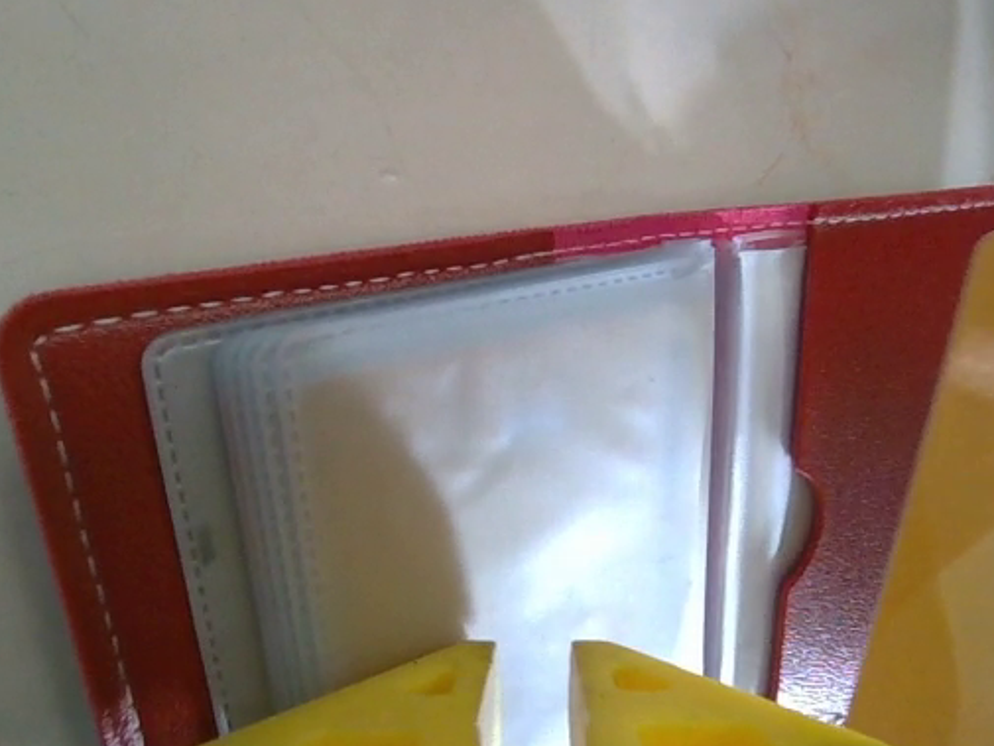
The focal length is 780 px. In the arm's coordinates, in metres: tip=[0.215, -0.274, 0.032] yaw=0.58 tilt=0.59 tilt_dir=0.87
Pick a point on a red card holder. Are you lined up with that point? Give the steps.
Red card holder: pixel (888, 256)
Where the gripper would land: (520, 668)
Error right in the image ≈ 0.069 m
Error up in the image ≈ 0.045 m
Image right, in the arm's axes = (cos(yaw), sin(yaw)) = (cos(0.58), sin(0.58)) = (0.836, 0.548)
Image up, in the arm's axes = (-sin(yaw), cos(yaw)) = (-0.548, 0.836)
Move = error right × image right + error up × image up = 0.069 × (0.836, 0.548) + 0.045 × (-0.548, 0.836) = (0.033, 0.075) m
Goal = tip + move = (0.215, -0.274) + (0.033, 0.075) = (0.248, -0.199) m
Distance to move = √(0.033² + 0.075²) = 0.082 m
Lined up (within 0.02 m)? 0.082 ≥ 0.02, so no
